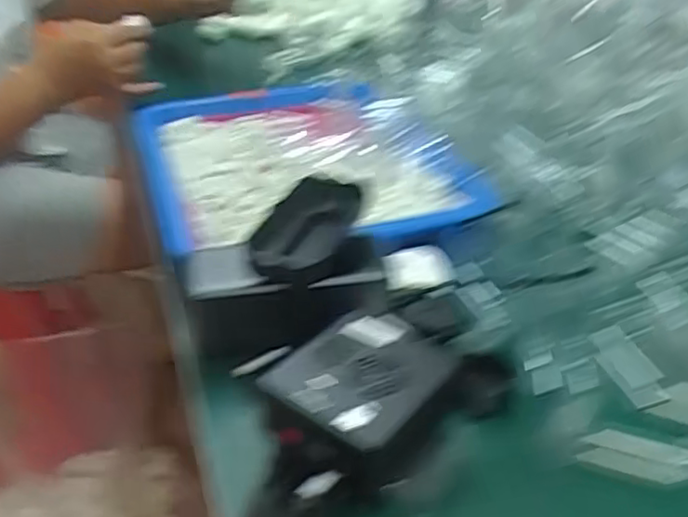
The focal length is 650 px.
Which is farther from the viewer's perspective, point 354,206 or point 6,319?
point 6,319

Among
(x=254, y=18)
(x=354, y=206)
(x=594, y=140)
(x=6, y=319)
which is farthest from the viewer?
(x=254, y=18)

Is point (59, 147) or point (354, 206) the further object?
point (59, 147)

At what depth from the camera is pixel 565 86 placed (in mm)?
766

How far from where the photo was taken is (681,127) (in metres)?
0.648

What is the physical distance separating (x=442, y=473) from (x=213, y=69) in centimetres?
82.9

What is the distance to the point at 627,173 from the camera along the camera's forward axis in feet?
1.951

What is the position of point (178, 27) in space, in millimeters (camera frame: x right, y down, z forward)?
(-240, -336, 945)

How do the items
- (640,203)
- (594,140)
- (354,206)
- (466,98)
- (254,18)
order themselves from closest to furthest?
1. (354,206)
2. (640,203)
3. (594,140)
4. (466,98)
5. (254,18)

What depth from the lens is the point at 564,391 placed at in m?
0.384

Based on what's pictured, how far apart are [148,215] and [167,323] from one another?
160 millimetres

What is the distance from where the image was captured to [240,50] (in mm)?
946

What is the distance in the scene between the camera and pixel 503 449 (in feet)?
1.123

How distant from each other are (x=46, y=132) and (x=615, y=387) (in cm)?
80.8

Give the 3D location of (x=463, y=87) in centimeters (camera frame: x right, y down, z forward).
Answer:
(13.6, -19.4, 73.8)

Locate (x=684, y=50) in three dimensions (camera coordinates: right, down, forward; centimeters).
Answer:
(44.1, -26.9, 84.1)

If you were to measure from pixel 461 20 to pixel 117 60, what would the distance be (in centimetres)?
49.7

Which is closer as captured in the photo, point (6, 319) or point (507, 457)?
point (507, 457)

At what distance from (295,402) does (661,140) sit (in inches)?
19.97

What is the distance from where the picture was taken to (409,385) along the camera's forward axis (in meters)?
0.318

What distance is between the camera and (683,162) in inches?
23.94

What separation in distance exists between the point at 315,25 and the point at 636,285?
669 millimetres

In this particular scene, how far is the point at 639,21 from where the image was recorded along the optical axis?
1.034 m
